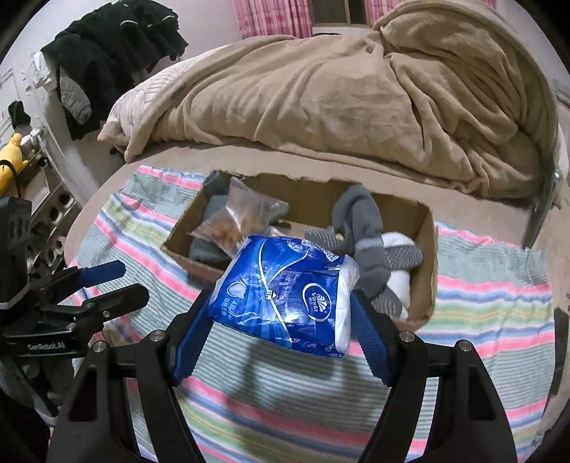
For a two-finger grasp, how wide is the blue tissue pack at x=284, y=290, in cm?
6.6 cm

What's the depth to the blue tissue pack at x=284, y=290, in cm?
10.0 cm

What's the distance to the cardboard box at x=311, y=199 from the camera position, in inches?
8.9 in

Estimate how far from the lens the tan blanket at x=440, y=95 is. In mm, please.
225 mm

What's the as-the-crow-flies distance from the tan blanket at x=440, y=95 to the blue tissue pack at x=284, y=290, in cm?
37.6 cm

